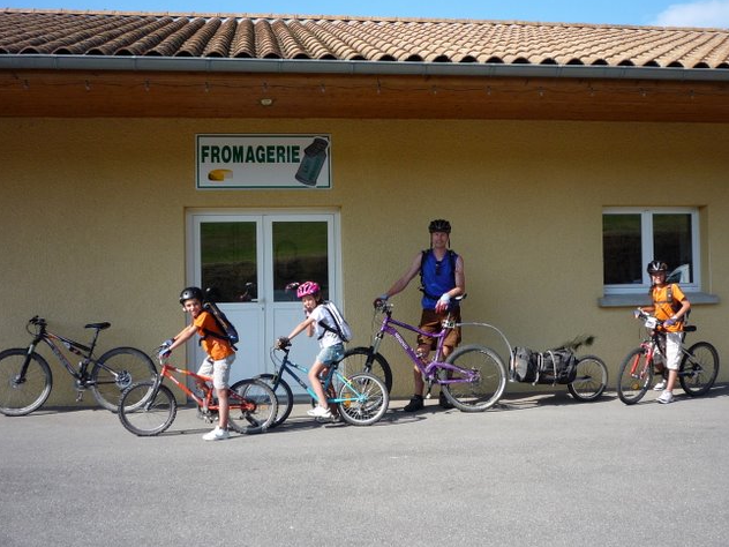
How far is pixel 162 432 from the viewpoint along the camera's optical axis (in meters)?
7.20

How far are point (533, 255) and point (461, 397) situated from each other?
2.06 metres

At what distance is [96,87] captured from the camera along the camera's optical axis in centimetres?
761

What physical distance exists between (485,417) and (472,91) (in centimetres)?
328

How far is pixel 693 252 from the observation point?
9.70m

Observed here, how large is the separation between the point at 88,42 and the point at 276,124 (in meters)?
2.17

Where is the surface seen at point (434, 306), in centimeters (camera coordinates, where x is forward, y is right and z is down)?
(841, 75, 35)

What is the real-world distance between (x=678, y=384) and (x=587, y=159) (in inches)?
115

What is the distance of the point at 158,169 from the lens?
8925 mm

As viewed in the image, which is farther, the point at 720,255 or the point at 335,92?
the point at 720,255

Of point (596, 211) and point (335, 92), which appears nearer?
point (335, 92)

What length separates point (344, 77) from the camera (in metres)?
7.45

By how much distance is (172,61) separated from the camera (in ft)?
23.5

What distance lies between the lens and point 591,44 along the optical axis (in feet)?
31.3

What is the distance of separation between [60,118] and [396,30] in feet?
14.8

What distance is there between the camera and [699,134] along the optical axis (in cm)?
949

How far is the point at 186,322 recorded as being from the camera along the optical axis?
29.2 ft

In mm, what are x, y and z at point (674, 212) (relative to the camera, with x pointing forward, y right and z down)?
(9691, 3877, -758)

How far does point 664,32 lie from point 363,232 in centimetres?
615

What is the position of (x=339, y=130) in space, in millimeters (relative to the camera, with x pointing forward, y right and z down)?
(9055, -283, -1636)
